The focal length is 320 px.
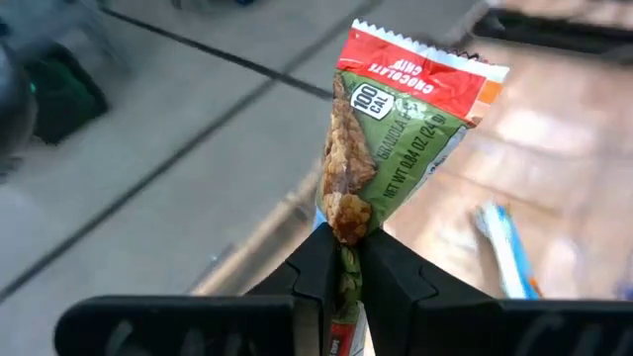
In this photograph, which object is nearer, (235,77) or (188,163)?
(188,163)

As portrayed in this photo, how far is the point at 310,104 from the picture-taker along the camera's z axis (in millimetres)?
1896

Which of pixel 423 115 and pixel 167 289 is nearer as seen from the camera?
pixel 423 115

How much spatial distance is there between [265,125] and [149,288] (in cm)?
101.9

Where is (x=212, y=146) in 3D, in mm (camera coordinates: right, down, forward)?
(-612, -198, 1834)

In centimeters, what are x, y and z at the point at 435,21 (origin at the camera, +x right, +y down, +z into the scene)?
(79.8, -109.4, 217.3)

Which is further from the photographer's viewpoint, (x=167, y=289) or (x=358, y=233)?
(x=167, y=289)

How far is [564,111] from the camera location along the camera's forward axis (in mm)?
430

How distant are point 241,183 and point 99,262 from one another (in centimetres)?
74.2

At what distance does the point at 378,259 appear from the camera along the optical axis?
77 mm

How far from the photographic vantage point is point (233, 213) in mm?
1505

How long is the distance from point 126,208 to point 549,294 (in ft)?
5.99

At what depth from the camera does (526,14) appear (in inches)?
22.13

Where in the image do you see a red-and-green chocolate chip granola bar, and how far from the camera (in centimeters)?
(396, 130), 8.2 centimeters

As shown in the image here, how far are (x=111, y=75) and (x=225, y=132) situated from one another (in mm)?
1495

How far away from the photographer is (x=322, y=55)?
221.1 centimetres

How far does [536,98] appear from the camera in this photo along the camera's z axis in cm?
45.4

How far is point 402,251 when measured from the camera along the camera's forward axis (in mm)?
80
